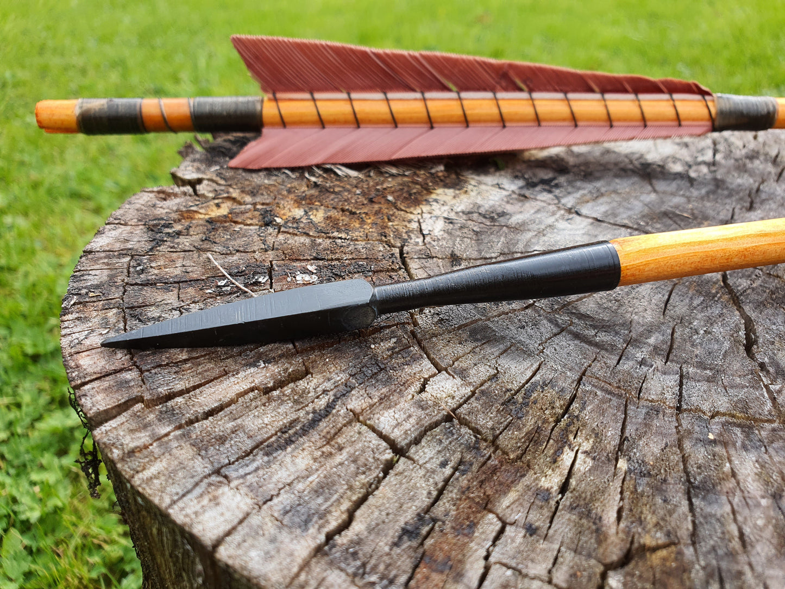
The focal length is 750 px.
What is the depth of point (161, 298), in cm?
18.9
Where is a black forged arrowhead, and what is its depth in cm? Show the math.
Position in the image: (380, 300)
Edges: (101, 343), (615, 264)
Size in pixels = √((615 - 101)² + (343 - 264)²) = 520 px
True size ≈ 12.2 cm
Distance from the camera = focal length × true size / size in pixels = 750 × 12.2 / 520 = 17.6 cm
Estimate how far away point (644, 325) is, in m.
0.198
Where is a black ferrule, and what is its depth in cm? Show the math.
Position in the image: (511, 279)
Edges: (377, 300), (619, 264)
Size in pixels = √((619 - 377)² + (300 - 264)²) = 245 px
True size ≈ 5.9 cm
Distance from the camera = focal length × true size / size in pixels = 750 × 5.9 / 245 = 18.1 cm
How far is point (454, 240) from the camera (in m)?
0.218
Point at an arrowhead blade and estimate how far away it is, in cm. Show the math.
Position in the image: (261, 319)
Edges: (101, 345), (374, 300)
Size in pixels = √((374 - 101)² + (345 - 300)²) = 277 px
True size ≈ 6.4 cm
Distance from the camera = focal length × true size / size in pixels = 750 × 6.4 / 277 = 17.3 cm
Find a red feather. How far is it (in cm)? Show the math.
Position in the image: (426, 79)
Edges: (261, 86), (709, 94)
Size in pixels = √((709 - 261)² + (94 - 86)²) = 448 px
True size ≈ 15.7 cm
Distance from the camera = focal length × true size / size in pixels = 750 × 15.7 / 448 = 26.3 cm
